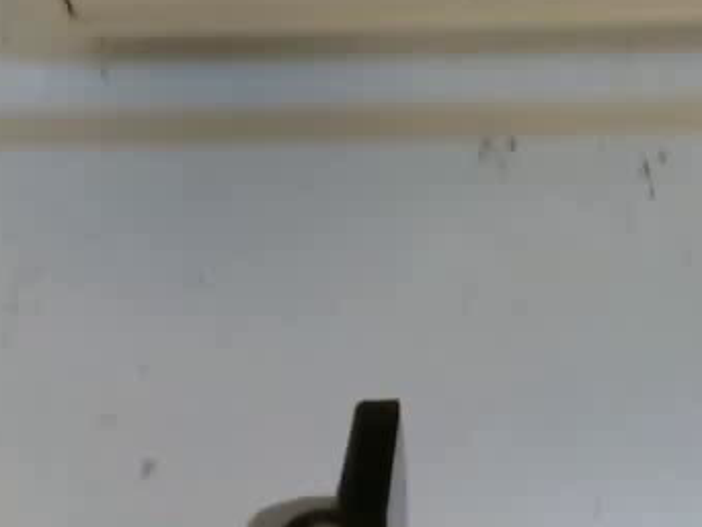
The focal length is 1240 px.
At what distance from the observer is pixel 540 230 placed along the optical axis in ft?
1.789

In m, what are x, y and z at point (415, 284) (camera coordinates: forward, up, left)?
(0.540, -0.009, -0.028)

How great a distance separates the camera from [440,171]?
22.16 inches

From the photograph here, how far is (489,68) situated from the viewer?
1.912ft

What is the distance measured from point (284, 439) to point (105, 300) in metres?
0.103

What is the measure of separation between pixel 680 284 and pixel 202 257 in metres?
0.210

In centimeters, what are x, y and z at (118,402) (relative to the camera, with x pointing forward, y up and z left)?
(53.0, -5.8, 9.6)

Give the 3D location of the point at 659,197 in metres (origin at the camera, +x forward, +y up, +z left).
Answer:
(0.546, 0.029, -0.138)

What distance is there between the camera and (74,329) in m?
0.546

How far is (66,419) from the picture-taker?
0.529 meters

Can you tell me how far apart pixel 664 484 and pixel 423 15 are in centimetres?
22.2

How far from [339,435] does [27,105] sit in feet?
0.725

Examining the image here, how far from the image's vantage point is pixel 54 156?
22.92 inches

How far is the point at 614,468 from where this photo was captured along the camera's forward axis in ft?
1.628

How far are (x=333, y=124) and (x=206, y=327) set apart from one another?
113mm

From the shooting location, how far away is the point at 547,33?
1.932 ft

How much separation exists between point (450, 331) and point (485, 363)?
0.021 m

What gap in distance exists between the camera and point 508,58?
0.585 meters
